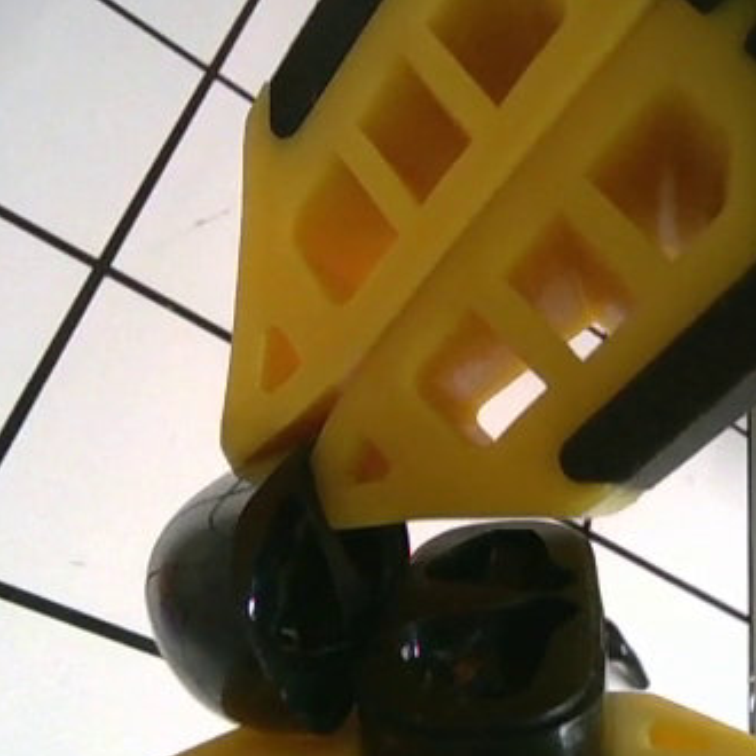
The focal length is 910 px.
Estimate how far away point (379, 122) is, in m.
0.082
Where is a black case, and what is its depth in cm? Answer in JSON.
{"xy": [479, 745], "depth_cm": 6.5}
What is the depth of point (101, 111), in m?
0.294
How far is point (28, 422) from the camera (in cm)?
24.2
